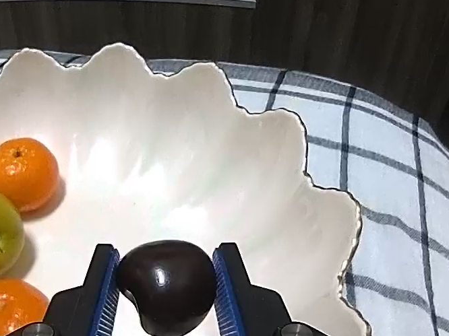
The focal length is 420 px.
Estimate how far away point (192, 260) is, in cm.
11.2
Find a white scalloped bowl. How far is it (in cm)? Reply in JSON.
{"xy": [131, 97], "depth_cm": 26.1}
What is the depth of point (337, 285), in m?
0.148
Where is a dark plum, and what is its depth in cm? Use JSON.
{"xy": [168, 289], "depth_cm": 10.6}
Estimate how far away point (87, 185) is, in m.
0.258
